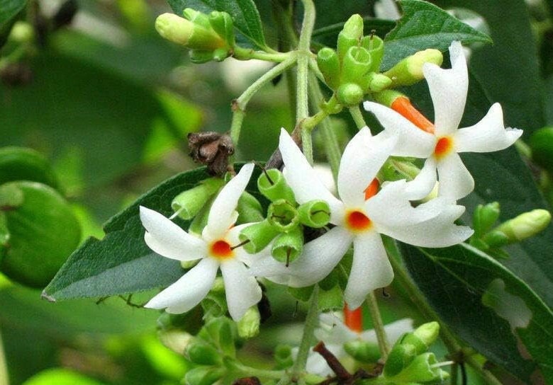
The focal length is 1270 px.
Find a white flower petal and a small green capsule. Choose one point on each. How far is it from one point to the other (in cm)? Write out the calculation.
White flower petal: pixel (308, 260), depth ≈ 18.8 cm
Small green capsule: pixel (275, 186), depth ≈ 18.7 cm
Difference across the image ≈ 1.2 cm
Depth difference = 18.8 - 18.7 = 0.1 cm
Straight-line distance = sqrt(difference across the image^2 + depth difference^2) = sqrt(1.2^2 + 0.1^2) = 1.2 cm
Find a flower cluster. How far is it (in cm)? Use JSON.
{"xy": [347, 211], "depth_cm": 18.9}
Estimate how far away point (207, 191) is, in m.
0.202
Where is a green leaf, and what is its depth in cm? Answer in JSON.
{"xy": [125, 250], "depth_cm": 20.8}
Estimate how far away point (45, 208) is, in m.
0.246
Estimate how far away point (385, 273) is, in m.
0.192
